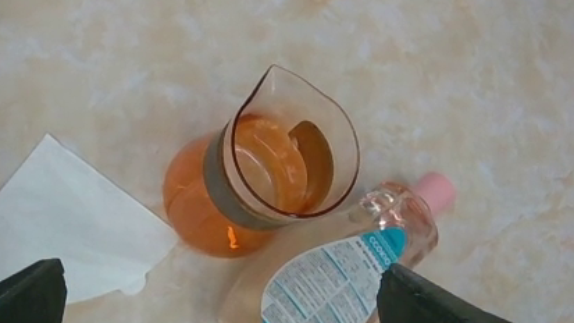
approach-axis distance from the jaw tips to the bottle label located at 320,298 - 10 centimetres
the bottle label located at 320,298 offset left or right of the jaws - right 7 centimetres
